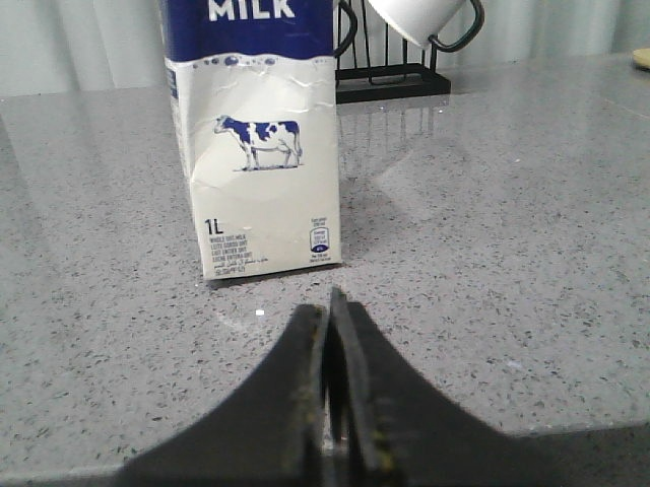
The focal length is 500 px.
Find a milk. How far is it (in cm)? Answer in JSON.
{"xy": [249, 63], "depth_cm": 22.0}
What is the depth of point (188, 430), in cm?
6.6
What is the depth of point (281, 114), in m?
0.23
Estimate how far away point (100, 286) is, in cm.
27.1
